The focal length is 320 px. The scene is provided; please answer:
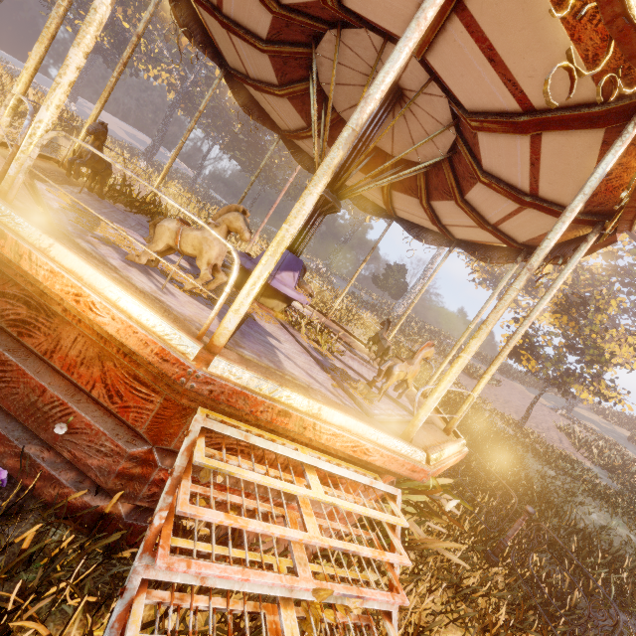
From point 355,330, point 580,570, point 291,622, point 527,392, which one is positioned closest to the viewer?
point 291,622

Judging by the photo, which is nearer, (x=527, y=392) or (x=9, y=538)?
(x=9, y=538)

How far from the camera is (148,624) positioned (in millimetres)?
2035

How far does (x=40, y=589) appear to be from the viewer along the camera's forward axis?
6.58ft

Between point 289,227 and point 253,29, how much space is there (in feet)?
15.8

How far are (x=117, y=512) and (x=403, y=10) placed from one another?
507 centimetres

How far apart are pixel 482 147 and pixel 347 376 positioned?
353cm

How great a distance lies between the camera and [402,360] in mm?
3789

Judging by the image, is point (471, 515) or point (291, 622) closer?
point (291, 622)

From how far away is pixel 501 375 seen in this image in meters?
35.5

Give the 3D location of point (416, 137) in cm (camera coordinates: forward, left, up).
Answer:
(581, -181, 329)

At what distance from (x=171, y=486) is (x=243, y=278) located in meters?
4.02

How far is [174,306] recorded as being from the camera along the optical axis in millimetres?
2725

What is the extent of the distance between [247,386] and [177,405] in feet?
2.48

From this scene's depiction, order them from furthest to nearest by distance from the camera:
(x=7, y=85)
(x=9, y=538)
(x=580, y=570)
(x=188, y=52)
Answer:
(x=188, y=52), (x=7, y=85), (x=580, y=570), (x=9, y=538)

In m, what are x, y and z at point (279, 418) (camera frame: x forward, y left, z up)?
(2.04, 0.25, -0.65)

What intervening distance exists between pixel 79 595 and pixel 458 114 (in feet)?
19.2

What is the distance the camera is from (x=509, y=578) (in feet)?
17.0

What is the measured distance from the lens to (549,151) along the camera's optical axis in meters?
3.52

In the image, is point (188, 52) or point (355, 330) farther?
point (188, 52)

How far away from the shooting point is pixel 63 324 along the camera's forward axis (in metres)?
2.38

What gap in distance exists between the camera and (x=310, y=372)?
3.50 m

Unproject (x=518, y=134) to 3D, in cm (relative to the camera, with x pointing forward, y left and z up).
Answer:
(344, -217, 199)
